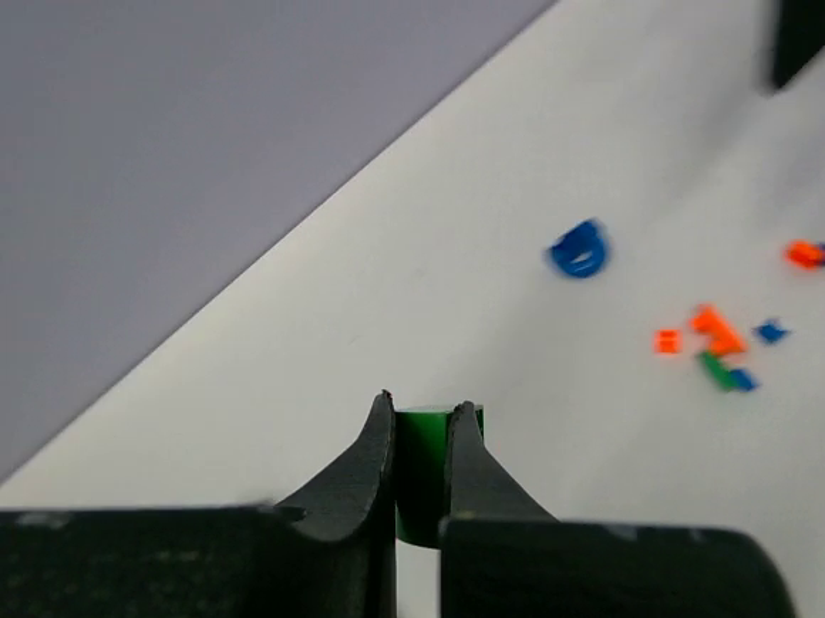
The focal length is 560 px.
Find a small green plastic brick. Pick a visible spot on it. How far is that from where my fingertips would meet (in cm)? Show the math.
Where the fingertips would meet: at (431, 410), depth: about 14.9 cm
Small green plastic brick: at (713, 365), depth: about 39.8 cm
Ahead = object depth - fingertip depth = 39.8 - 14.9 = 24.9 cm
Right of the fingertips: about 19.3 cm
Down from the fingertips: about -0.2 cm
Total distance = sqrt(ahead^2 + right^2 + down^2) = sqrt(24.9^2 + 19.3^2 + (-0.2)^2) = 31.5 cm
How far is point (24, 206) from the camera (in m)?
0.367
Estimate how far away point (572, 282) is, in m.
0.468
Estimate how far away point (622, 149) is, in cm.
53.2
